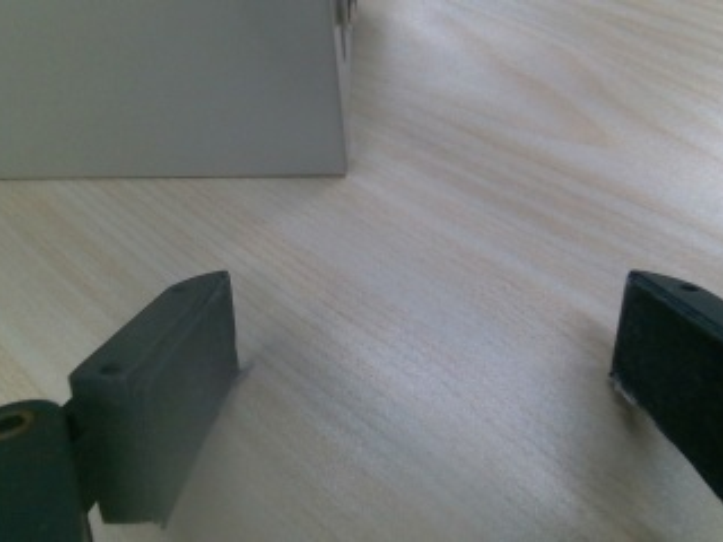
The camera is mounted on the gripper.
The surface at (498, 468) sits 0.097 m from the camera.
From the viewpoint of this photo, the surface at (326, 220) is 0.127 m away.
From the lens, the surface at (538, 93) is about 0.146 m away.
